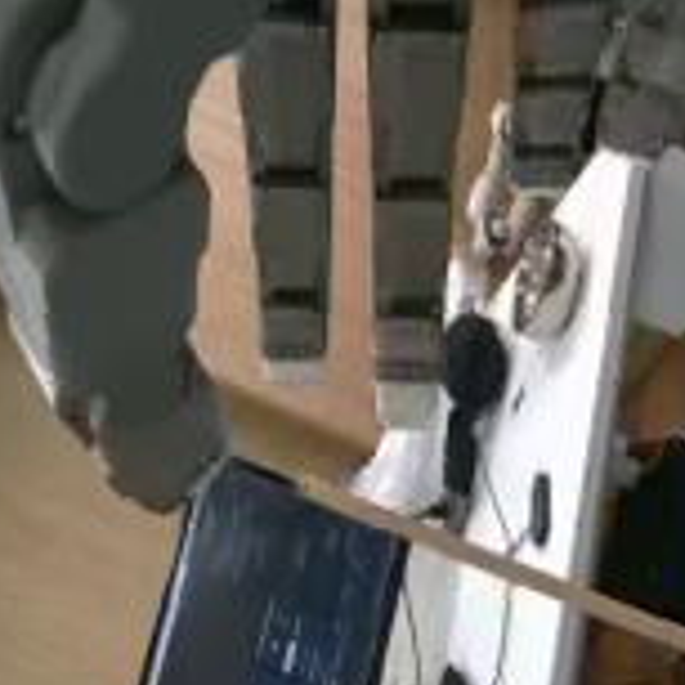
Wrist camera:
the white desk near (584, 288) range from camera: 693 millimeters
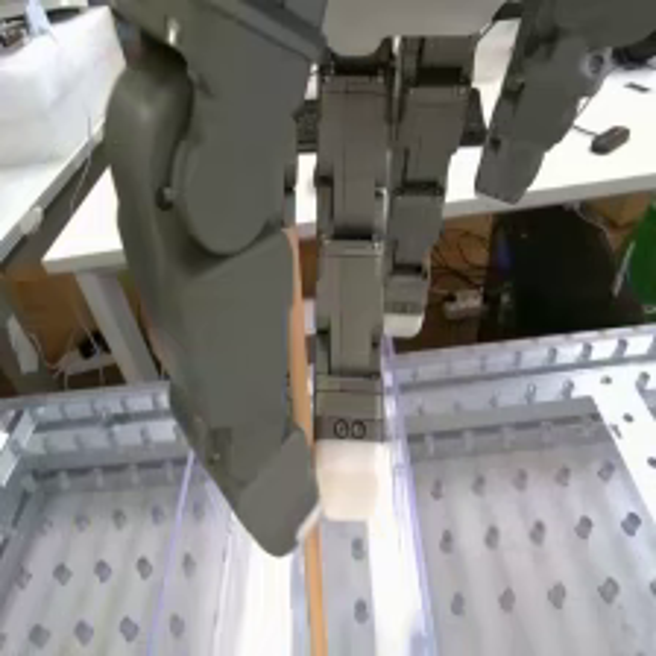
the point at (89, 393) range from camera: 307 millimeters
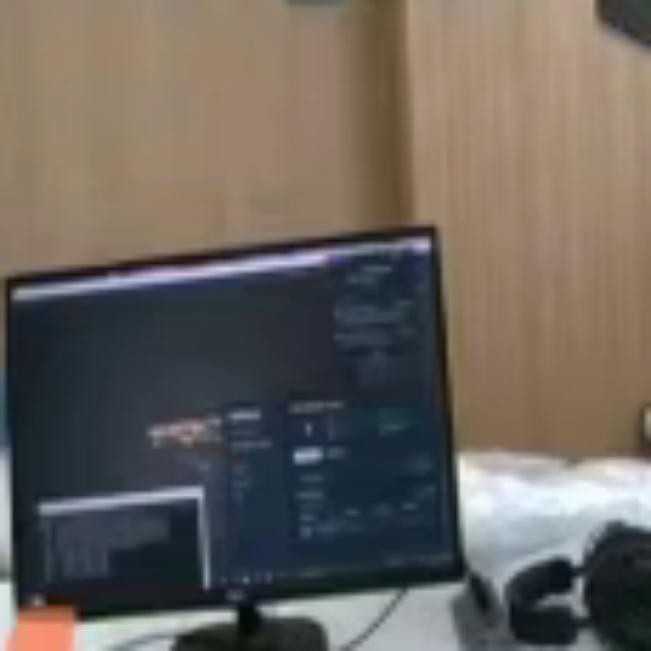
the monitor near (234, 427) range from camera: 949 millimeters
